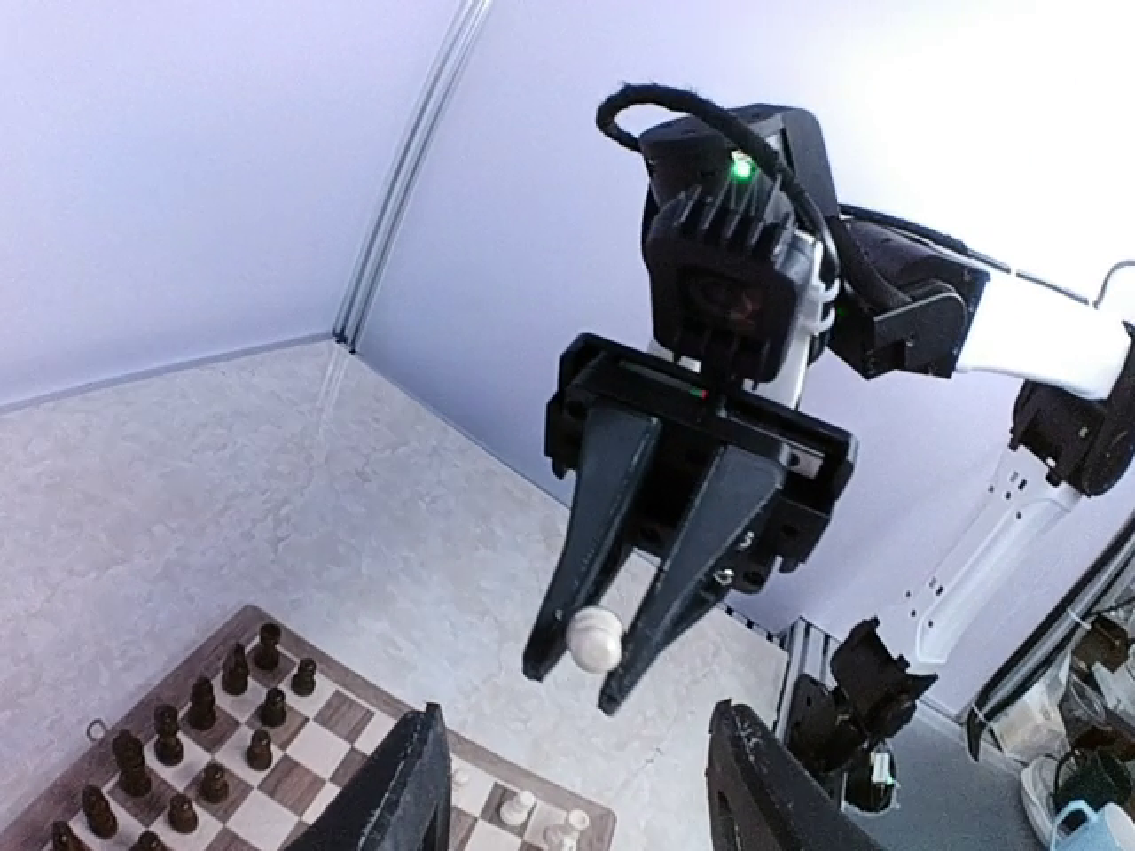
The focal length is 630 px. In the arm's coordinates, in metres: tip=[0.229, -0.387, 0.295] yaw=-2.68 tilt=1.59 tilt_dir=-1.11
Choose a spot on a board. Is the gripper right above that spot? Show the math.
Board: at (332, 727)
Going straight down, the gripper lands: below the image
Error right in the image ≈ -0.042 m
Error up in the image ≈ 0.160 m
Image right, in the arm's axes = (cos(yaw), sin(yaw)) = (cos(-2.68), sin(-2.68)) = (-0.895, -0.445)
Image up, in the arm's axes = (-sin(yaw), cos(yaw)) = (0.445, -0.895)
Move = error right * image right + error up * image up = -0.042 * (-0.895, -0.445) + 0.160 * (0.445, -0.895) = (0.109, -0.125) m
New position = tip + move = (0.229, -0.387) + (0.109, -0.125) = (0.338, -0.512) m
Distance to move = sqrt(0.109^2 + (-0.125)^2) = 0.166 m
Lined up (within 0.02 m)? 0.166 >= 0.02, so no
